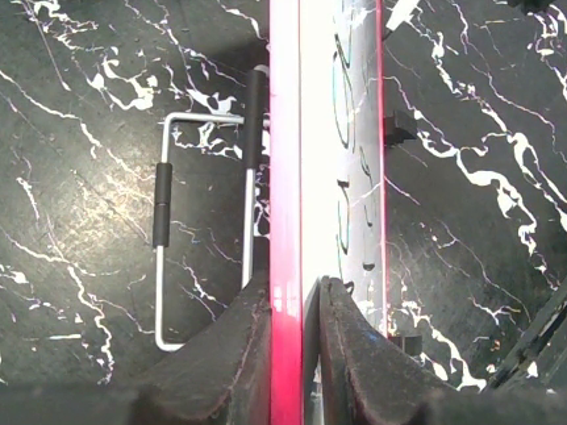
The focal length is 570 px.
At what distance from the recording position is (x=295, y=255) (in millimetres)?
115

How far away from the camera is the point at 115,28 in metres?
0.38

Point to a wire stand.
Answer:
[165, 228]

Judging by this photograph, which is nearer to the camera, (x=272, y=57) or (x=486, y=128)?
(x=272, y=57)

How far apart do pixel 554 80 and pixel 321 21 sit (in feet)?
1.30

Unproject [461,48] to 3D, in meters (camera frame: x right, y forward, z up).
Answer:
(0.140, 0.442, 0.129)

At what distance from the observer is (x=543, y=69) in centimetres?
46.0

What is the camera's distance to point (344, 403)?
67mm

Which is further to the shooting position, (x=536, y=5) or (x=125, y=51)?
(x=125, y=51)

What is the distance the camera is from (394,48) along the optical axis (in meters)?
0.43

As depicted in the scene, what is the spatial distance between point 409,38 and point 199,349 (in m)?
0.39

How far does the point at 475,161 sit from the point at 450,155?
22 mm

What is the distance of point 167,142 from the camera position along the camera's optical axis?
14.74 inches

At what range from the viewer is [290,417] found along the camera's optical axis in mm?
109

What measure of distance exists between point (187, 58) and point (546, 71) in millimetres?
292

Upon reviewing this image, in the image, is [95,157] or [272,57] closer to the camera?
[272,57]

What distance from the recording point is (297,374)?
0.11m

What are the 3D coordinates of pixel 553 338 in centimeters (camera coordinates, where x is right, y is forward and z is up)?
(21.0, 43.1, -9.8)
